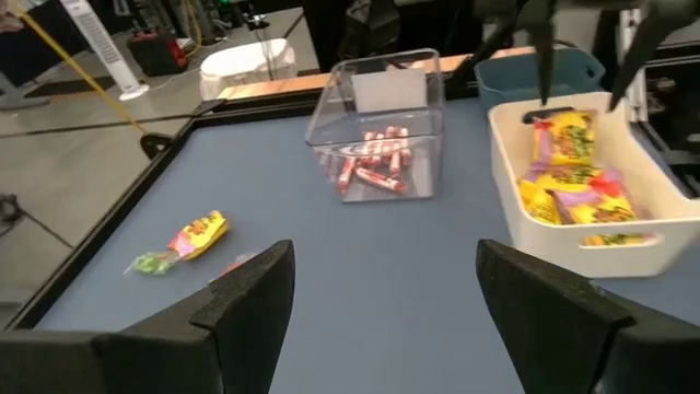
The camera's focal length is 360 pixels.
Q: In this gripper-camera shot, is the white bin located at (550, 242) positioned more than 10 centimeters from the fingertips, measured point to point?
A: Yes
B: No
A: A
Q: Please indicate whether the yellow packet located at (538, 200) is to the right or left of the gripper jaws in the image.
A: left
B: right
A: B
